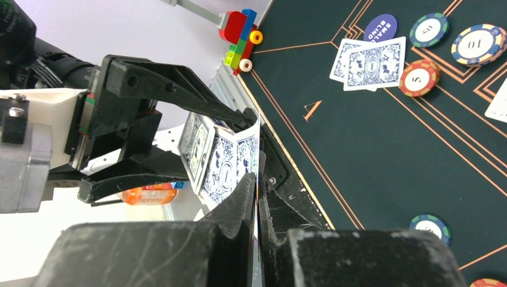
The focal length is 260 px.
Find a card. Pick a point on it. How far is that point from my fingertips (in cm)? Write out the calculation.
Where the fingertips would meet: at (254, 193), depth ≈ 14.8 cm
Card: at (375, 60), depth ≈ 36.3 cm
Ahead = object depth − fingertip depth = 36.3 − 14.8 = 21.5 cm
Right of the fingertips ≈ 16.7 cm
Down from the fingertips ≈ -14.9 cm
Total distance = √(ahead² + right² + down²) = √(21.5² + 16.7² + (-14.9)²) = 31.0 cm
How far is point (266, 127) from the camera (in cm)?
53.9
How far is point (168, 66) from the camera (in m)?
0.229
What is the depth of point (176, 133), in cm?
44.2
